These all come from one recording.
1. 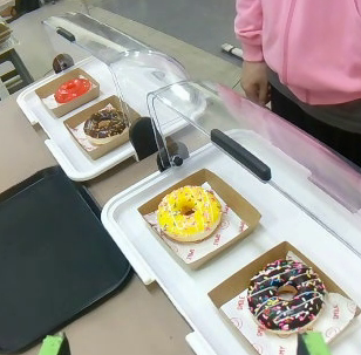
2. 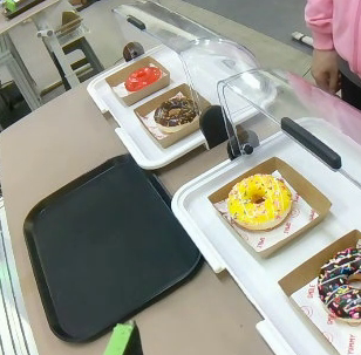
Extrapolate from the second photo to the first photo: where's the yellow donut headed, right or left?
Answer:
Left
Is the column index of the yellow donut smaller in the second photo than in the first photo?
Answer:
No
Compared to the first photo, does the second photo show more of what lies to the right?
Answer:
No
